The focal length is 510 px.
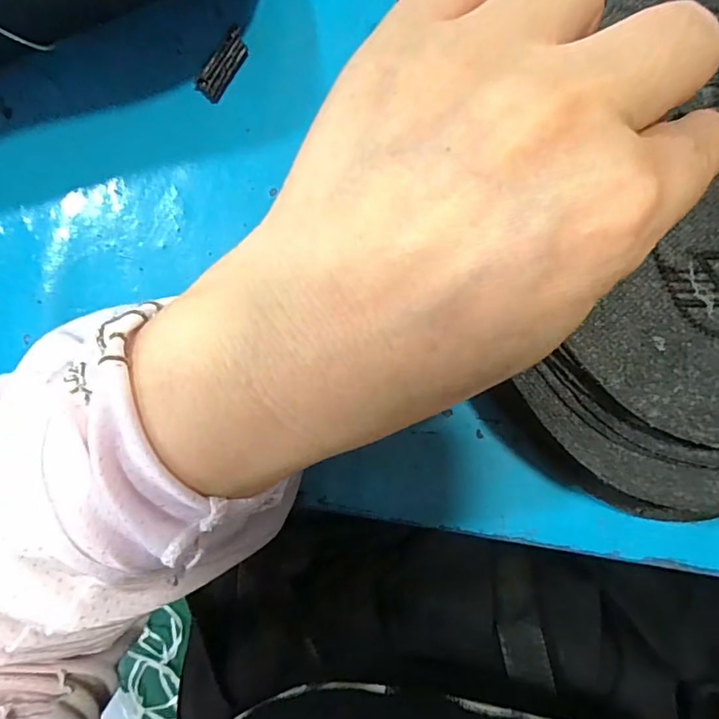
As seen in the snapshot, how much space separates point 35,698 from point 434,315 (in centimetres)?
19.2

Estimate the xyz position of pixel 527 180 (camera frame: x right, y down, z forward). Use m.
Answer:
(0.032, -0.034, 0.097)

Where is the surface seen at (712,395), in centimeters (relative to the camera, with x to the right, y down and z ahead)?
(10.7, 1.1, 15.3)

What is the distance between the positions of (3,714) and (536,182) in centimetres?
21.7

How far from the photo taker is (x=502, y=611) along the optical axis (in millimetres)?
299

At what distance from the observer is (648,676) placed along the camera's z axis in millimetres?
300

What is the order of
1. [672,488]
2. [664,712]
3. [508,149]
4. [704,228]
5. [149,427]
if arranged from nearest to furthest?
[508,149] < [149,427] < [704,228] < [672,488] < [664,712]

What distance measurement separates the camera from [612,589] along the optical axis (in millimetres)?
325

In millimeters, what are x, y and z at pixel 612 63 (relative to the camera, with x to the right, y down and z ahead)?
(50, -58, 99)

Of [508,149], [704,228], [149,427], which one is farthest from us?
[704,228]

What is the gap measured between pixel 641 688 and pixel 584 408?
22.7cm

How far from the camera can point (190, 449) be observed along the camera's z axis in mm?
119

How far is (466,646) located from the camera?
0.958ft

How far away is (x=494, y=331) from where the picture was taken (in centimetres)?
10.7

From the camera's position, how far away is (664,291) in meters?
0.15

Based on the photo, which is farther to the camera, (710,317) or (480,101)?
(710,317)

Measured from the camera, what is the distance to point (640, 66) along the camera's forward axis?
0.324 feet

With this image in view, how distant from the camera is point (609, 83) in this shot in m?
0.10

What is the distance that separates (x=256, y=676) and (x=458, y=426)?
8.22 inches

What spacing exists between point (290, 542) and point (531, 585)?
0.495ft

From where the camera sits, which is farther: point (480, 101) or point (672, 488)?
point (672, 488)

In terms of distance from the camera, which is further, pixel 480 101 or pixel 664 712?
pixel 664 712

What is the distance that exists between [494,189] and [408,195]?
0.02 m
